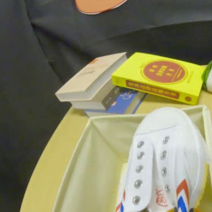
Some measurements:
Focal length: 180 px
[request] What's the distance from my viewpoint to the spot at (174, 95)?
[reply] 45.3 cm
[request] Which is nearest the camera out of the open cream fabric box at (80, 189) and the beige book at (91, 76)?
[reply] The open cream fabric box
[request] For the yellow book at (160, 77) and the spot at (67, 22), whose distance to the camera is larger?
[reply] The spot at (67, 22)
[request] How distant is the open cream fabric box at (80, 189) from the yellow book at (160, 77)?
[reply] 39.5 cm
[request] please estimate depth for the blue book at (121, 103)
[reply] 52.7 cm
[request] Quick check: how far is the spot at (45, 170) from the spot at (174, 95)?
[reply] 47.4 cm
